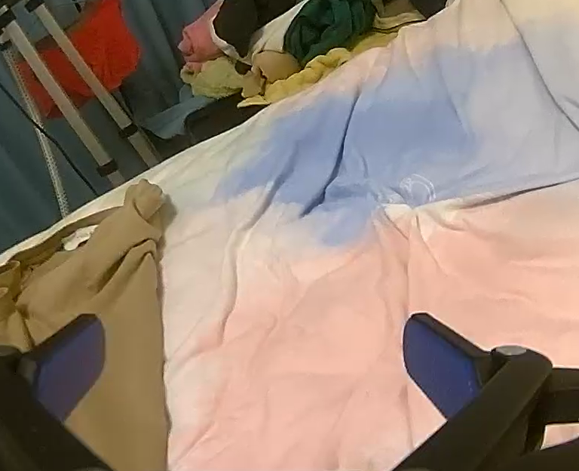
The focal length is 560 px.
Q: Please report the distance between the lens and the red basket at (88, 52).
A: 1.28 meters
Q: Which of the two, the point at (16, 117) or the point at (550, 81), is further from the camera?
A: the point at (16, 117)
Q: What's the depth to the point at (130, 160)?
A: 1.38 meters
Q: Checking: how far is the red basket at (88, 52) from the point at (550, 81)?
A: 1.16 meters
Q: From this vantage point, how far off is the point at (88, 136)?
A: 1.18 meters
